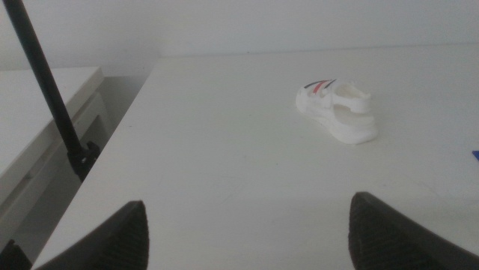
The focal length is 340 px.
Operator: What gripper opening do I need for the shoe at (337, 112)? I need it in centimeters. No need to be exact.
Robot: Around 6 centimeters, I'd say.
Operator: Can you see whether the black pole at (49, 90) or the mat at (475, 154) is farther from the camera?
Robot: The black pole is the farther one.
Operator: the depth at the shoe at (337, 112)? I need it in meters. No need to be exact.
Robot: The camera is 0.41 meters from the shoe at (337, 112).
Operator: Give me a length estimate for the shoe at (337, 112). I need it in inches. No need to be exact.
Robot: Around 4 inches long.
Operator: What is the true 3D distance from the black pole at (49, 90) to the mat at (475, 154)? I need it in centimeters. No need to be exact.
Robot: It's about 50 centimeters.
